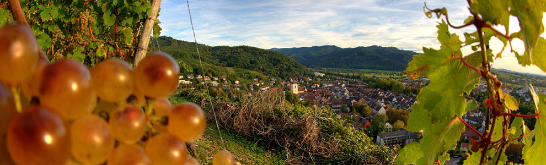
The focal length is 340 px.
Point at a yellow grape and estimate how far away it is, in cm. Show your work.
Pixel: (66, 88)
Opposite edges: (53, 63), (79, 116)
Apparent size = √((79 - 53)² + (116 - 63)²) = 59 px
Physical size ≈ 1.7 cm
Distance from the camera = focal length · physical size / apparent size = 340 · 1.7 / 59 = 9.8 cm
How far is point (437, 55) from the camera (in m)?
0.114
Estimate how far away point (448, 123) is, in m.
0.114
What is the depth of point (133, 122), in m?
0.098
